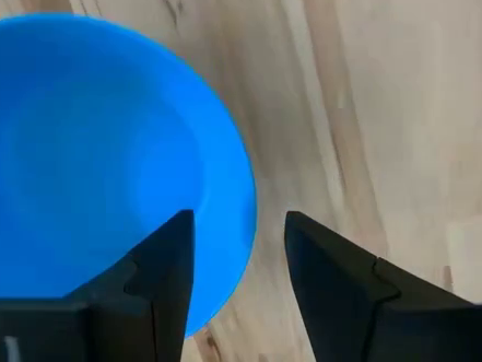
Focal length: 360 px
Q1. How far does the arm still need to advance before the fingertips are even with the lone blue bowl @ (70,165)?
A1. 6.0 centimetres

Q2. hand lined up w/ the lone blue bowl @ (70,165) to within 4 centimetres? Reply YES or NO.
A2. NO

